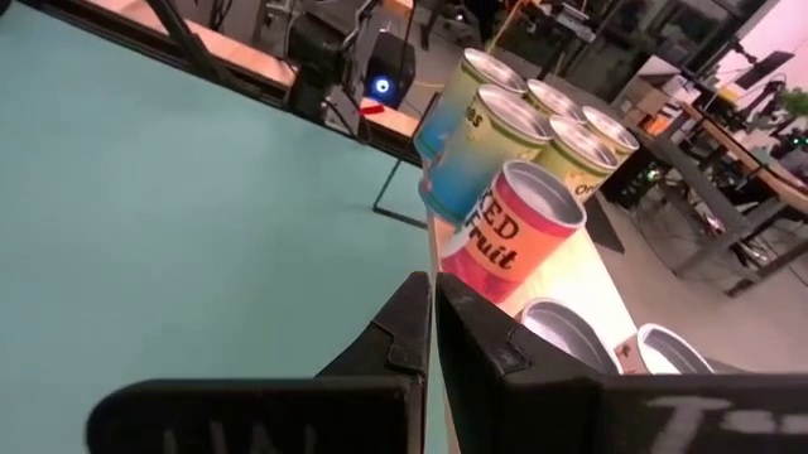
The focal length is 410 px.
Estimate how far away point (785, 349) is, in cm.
273.0
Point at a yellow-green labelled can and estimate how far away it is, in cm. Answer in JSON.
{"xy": [578, 159], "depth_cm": 30.9}
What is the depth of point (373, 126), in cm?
67.5
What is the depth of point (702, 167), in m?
3.255
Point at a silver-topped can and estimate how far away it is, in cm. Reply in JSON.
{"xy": [503, 131], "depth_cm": 29.2}
